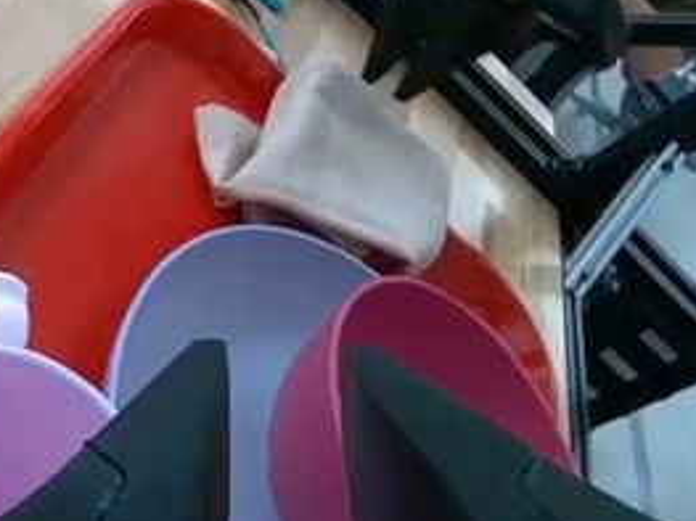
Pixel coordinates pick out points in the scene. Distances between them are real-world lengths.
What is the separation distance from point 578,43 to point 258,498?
0.28m

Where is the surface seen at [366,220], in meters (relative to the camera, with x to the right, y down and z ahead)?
(0.008, -0.022, 0.484)

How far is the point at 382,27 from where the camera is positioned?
1.703ft

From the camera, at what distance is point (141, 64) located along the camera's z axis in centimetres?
46.4

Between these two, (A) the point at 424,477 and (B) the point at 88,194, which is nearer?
(A) the point at 424,477

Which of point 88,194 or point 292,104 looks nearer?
point 88,194

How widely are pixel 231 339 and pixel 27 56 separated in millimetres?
173

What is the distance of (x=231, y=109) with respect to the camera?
0.51m

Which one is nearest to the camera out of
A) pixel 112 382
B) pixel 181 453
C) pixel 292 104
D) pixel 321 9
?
pixel 181 453

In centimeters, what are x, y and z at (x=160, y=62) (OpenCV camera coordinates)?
(-10.8, -11.4, 47.9)

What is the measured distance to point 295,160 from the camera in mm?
468

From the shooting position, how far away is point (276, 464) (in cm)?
32.3

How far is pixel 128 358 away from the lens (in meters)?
0.31

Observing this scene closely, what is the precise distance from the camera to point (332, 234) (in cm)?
47.7

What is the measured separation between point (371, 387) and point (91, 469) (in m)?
0.04

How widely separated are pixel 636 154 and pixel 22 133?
58.2cm

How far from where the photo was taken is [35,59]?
0.41m

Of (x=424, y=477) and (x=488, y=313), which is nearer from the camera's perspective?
(x=424, y=477)

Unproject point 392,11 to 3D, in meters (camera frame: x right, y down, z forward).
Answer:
(0.025, -0.147, 0.512)

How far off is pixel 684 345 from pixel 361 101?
50.4 cm

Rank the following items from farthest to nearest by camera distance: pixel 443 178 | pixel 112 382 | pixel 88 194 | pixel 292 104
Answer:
1. pixel 443 178
2. pixel 292 104
3. pixel 88 194
4. pixel 112 382

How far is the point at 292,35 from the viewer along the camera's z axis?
0.63 m

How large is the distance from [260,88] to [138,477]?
48.0 cm
